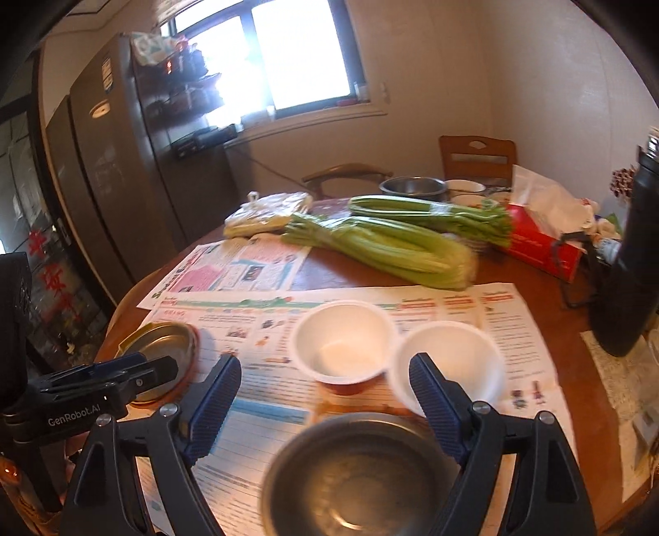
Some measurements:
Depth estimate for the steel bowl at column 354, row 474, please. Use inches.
6.8

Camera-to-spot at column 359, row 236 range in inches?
16.1

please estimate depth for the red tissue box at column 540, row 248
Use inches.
11.7

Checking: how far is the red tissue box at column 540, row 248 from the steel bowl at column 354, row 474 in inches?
16.2

